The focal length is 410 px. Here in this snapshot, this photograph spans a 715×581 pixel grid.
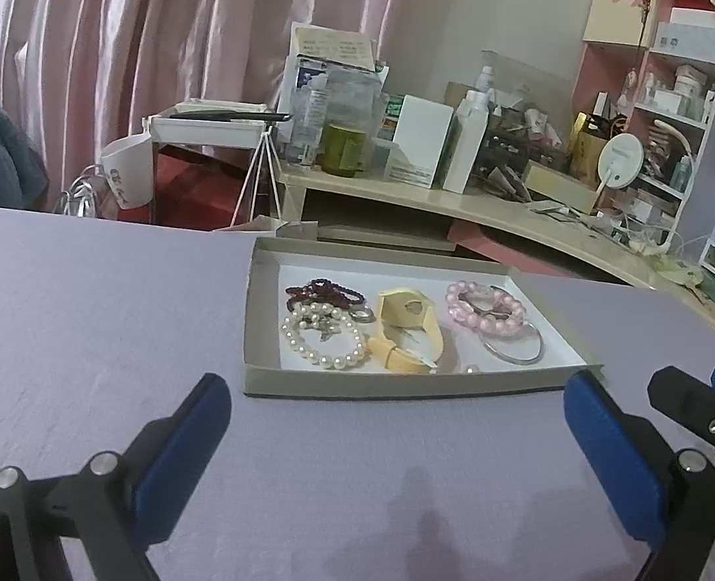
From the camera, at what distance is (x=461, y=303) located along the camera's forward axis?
377 mm

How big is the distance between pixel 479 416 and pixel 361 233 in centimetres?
57.9

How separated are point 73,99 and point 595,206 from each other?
1450 millimetres

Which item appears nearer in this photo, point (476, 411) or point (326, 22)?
point (476, 411)

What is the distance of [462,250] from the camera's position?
869 millimetres

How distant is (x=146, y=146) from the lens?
55.8 centimetres

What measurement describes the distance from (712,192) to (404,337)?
103.0cm

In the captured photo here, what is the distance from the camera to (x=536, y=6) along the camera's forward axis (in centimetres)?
94.7

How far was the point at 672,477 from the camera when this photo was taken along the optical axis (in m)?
0.058

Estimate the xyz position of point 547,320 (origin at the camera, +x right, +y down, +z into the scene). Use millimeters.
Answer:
(196, 33, 386)

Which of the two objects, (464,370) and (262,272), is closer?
(464,370)

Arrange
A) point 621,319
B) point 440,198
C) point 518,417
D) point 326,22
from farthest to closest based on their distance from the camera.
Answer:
point 326,22, point 440,198, point 621,319, point 518,417

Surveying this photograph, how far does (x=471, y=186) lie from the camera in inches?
38.46

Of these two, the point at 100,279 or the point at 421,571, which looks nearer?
the point at 421,571

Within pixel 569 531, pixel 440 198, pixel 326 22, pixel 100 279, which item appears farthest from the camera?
pixel 326 22

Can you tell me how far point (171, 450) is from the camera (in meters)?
0.078

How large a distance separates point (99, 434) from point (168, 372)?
2.68 inches

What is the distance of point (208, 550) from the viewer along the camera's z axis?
6.04 inches

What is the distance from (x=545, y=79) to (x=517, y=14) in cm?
23.1

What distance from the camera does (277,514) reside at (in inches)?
7.14

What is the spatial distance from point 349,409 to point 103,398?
0.530ft

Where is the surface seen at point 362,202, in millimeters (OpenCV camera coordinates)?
(9, -187, 851)

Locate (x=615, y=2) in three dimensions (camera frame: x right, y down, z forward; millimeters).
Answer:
(797, -914, 843)
